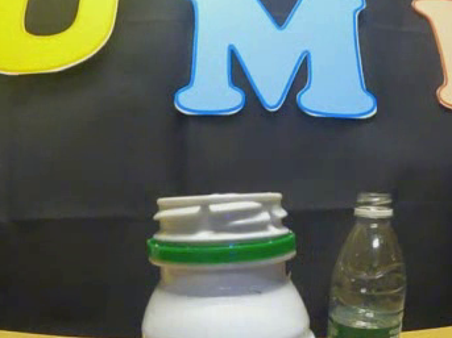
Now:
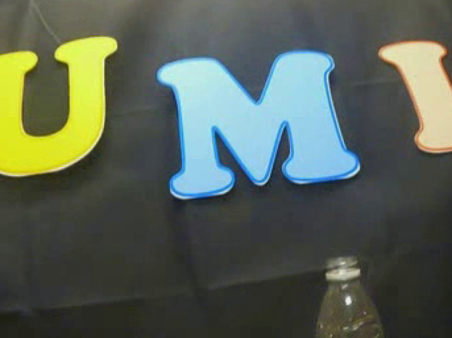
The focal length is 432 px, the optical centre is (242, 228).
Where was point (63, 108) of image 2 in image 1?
[72, 9]
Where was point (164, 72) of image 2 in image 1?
out of view
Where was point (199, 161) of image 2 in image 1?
[210, 77]
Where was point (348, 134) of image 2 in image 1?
[369, 75]
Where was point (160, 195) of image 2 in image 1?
[162, 108]
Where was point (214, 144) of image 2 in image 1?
[228, 62]
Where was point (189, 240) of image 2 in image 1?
[187, 158]
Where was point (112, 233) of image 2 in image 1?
[104, 147]
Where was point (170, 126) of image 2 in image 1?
[184, 39]
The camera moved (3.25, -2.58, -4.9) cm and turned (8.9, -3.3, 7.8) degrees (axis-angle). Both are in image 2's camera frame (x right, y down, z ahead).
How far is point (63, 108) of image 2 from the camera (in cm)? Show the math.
In image 1: (72, 9)
Lens distortion: too large to triangulate
Depth: about 74.2 cm
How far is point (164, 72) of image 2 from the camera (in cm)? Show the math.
In image 1: out of view, so can't triangulate
Depth: about 77.0 cm
